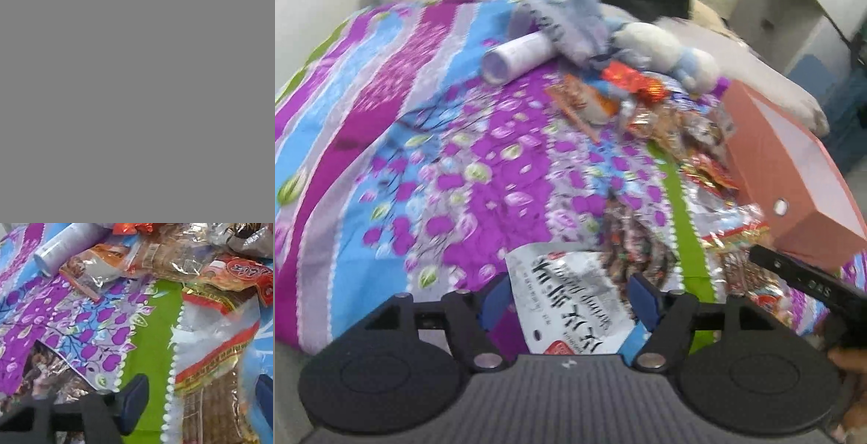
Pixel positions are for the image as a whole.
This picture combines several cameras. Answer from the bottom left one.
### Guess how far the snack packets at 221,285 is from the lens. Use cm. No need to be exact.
The snack packets at 221,285 sits about 27 centimetres away.

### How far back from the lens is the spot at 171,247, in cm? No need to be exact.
34 centimetres from the camera.

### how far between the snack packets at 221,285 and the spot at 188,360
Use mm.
~82 millimetres

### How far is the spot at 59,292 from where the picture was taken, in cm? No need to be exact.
The camera is 44 centimetres from the spot at 59,292.

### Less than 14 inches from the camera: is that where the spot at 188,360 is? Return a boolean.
true

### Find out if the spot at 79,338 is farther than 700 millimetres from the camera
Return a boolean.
false

